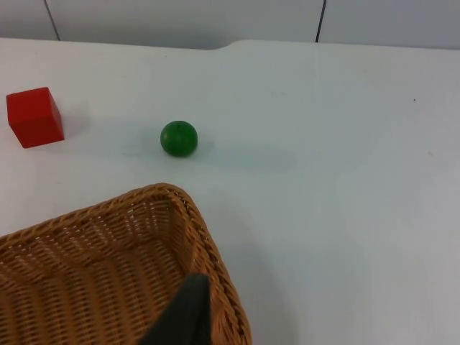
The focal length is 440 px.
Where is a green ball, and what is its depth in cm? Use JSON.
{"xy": [180, 136], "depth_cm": 51.5}
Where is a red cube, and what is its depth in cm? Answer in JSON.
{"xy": [34, 116], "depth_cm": 51.0}
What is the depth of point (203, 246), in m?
0.399
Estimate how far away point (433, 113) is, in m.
0.591
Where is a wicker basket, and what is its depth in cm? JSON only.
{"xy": [90, 276], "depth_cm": 43.8}
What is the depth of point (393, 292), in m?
0.445
